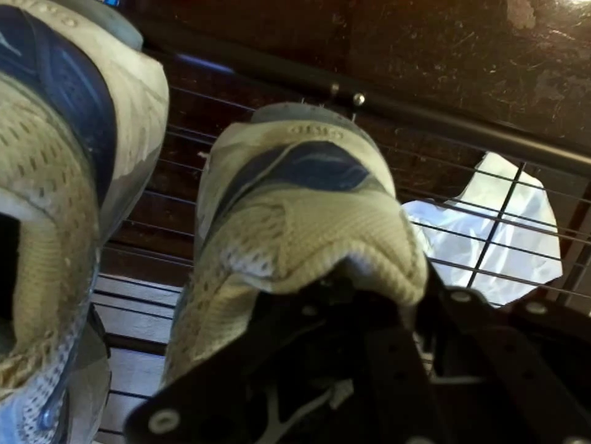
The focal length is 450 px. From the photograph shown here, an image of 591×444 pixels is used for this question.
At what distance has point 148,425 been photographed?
0.082 metres

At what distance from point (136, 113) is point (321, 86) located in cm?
7.8

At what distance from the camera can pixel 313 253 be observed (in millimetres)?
116

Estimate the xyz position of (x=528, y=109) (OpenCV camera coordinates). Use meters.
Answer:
(0.272, -0.131, 0.518)

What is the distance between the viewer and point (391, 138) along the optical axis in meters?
0.529

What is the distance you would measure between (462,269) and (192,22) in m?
0.442

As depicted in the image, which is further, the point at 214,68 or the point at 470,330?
the point at 214,68

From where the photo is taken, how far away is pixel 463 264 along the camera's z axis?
0.589 m

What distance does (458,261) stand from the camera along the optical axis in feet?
1.929

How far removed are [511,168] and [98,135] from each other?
19.95 inches

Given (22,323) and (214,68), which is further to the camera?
(214,68)

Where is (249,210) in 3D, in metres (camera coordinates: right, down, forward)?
(-0.013, -0.003, 0.128)

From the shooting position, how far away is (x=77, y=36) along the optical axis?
0.155 metres

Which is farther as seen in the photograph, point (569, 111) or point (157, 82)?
point (569, 111)

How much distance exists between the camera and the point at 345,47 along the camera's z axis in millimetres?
492

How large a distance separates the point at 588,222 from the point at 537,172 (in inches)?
3.90

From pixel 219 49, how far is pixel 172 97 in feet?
1.124

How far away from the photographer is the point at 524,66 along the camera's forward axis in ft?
1.639

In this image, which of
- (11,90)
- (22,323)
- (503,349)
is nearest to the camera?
(503,349)

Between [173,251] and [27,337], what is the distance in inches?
18.01

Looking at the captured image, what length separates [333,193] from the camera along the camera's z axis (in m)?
0.129

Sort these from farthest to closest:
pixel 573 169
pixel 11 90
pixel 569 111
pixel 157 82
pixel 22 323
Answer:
pixel 569 111
pixel 573 169
pixel 157 82
pixel 22 323
pixel 11 90

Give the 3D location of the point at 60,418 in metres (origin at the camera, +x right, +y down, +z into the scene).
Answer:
(-0.100, 0.084, 0.197)
